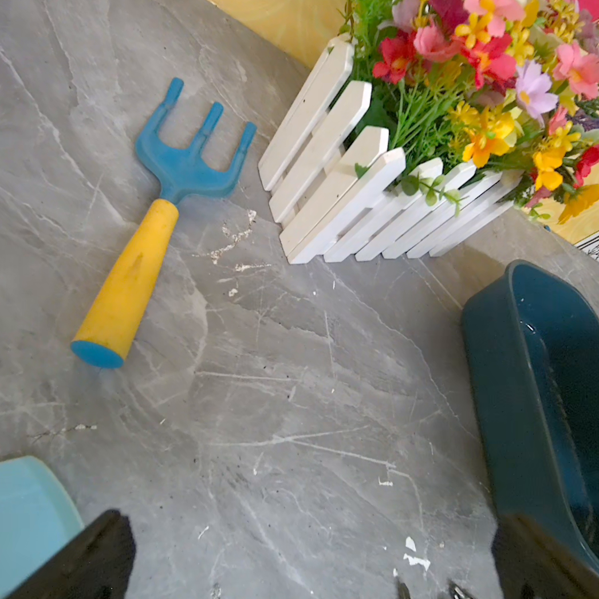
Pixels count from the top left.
The forward distance from the fingertips along the gripper's axis to the dark teal storage box @ [535, 470] is 14.1cm.
Relative to the gripper, the dark teal storage box @ [535, 470] is on the right.
